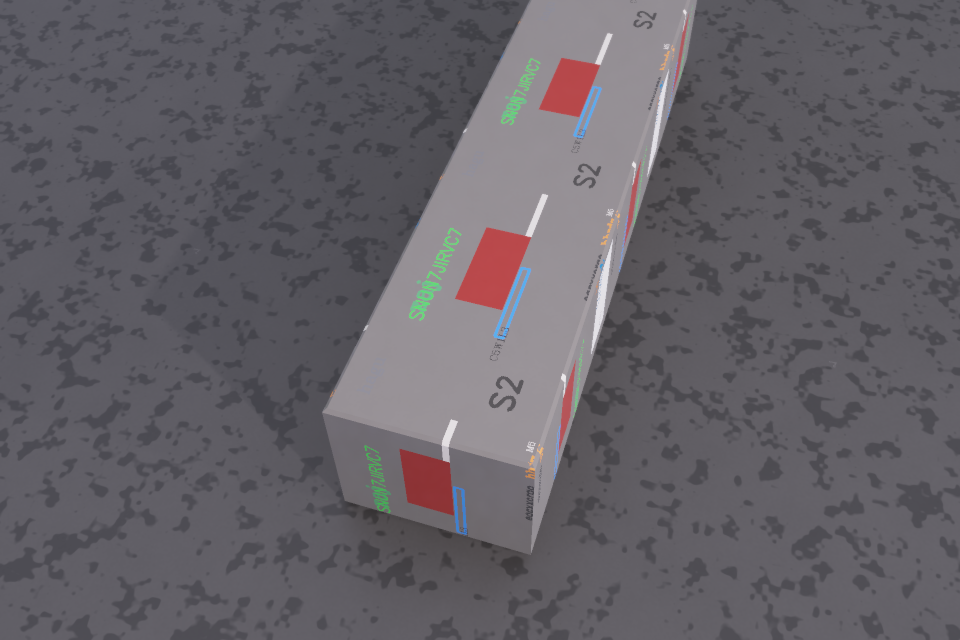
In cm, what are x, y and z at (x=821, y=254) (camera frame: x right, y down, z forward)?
(9.3, -1.8, 26.9)

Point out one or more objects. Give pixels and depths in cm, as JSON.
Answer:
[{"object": "box", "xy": [510, 275], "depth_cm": 21.6}]

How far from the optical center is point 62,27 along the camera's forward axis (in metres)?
0.34

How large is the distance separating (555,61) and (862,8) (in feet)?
0.46

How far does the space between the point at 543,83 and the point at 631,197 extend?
0.04m

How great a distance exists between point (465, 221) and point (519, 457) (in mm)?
64

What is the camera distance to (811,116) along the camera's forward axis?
12.01 inches

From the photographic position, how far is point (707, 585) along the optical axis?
0.21m

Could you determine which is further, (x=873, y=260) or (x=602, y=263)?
(x=873, y=260)

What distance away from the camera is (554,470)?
0.726 feet

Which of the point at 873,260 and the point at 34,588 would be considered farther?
the point at 873,260

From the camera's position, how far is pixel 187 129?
0.31 metres

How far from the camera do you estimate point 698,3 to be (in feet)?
1.13

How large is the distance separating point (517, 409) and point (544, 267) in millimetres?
38

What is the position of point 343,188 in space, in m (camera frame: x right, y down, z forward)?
(-0.040, -0.039, 0.288)

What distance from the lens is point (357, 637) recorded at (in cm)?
20.4

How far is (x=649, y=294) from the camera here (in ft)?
0.86

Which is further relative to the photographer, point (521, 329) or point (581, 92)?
point (581, 92)
